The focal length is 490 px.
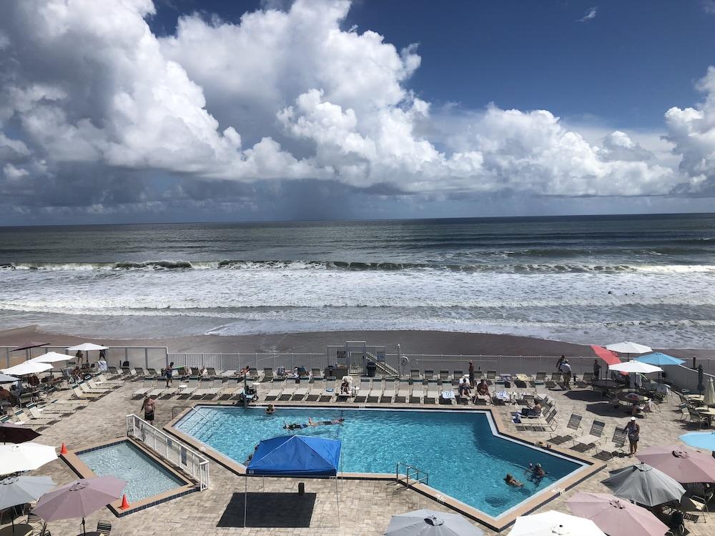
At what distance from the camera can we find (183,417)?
17578 mm

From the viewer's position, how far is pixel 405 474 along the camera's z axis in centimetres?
1326

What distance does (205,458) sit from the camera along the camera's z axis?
14.1m

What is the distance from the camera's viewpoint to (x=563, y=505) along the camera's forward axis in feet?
37.6

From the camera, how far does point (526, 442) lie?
15203 mm

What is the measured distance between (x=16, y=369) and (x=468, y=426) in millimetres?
17410

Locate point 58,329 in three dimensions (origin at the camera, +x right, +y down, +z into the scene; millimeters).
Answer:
(-19321, 4003, 32031)

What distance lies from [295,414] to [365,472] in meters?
5.00

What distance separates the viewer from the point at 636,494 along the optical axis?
9.66m

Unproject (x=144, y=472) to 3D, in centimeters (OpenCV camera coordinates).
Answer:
(-595, 571, 1379)

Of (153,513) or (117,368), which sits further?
(117,368)

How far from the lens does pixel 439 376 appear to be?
21281 millimetres

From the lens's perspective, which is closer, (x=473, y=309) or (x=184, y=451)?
(x=184, y=451)

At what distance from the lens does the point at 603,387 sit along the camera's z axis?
19156mm

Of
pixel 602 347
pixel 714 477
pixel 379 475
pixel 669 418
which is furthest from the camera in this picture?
pixel 602 347

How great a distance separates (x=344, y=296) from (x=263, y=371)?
18282 millimetres

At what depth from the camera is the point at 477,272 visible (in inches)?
2130

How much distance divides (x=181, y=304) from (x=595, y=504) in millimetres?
35089

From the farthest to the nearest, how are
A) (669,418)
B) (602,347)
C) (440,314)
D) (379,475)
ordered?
(440,314), (602,347), (669,418), (379,475)

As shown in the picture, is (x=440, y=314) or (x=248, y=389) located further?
(x=440, y=314)

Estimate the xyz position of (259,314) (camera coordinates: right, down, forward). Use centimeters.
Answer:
(-686, 324, 3478)

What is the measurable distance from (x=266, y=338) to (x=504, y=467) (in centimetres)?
1704

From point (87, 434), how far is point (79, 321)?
2139 cm
